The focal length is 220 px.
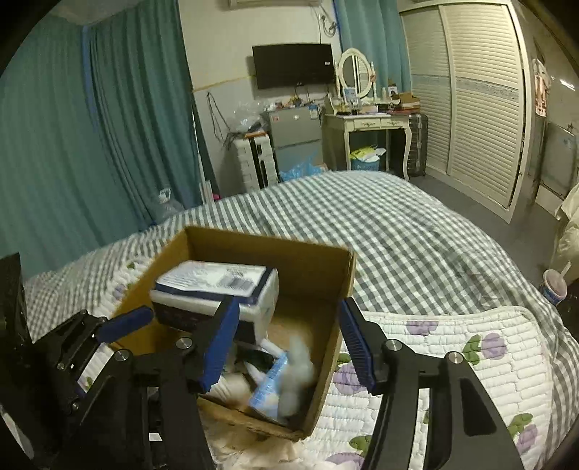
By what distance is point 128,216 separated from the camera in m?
1.72

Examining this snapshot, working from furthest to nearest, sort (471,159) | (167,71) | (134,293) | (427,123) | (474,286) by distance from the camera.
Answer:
(427,123)
(471,159)
(167,71)
(474,286)
(134,293)

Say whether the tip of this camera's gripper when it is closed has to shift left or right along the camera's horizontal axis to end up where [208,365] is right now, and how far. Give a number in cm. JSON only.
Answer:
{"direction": "left", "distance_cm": 3.0}

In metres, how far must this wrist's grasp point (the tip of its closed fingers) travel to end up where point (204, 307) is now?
0.09

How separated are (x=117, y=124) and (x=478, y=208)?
3322mm

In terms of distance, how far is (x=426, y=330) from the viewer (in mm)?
235

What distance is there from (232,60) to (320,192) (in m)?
1.78

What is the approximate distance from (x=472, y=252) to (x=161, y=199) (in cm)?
170.5

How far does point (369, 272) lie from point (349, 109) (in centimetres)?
181.1

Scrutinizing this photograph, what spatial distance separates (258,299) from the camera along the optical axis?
178 millimetres

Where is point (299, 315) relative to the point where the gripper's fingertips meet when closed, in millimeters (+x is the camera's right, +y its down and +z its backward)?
(12, 59, -154)

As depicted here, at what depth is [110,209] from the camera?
1.42 metres

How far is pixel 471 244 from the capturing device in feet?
0.96

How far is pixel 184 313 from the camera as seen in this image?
181mm

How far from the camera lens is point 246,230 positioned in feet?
1.41

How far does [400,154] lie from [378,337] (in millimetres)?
2362

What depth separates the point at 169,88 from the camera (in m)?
1.39

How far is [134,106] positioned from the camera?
4.403 ft

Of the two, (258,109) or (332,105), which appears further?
(332,105)

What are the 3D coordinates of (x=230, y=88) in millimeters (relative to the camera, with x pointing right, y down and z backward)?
(-503, -1319, -1533)

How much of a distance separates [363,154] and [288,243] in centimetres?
192.3

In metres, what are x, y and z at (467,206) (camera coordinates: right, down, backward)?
(1.576, -0.315, -1.486)

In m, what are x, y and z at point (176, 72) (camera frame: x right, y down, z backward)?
(-0.988, -1.499, -1.345)

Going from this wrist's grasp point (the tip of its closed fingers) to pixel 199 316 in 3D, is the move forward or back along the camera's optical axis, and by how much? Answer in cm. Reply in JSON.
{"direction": "forward", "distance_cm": 4.9}

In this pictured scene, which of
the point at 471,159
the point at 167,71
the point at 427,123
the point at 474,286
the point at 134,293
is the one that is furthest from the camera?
the point at 427,123

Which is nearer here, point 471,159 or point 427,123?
point 471,159

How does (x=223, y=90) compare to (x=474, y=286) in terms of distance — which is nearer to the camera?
(x=474, y=286)
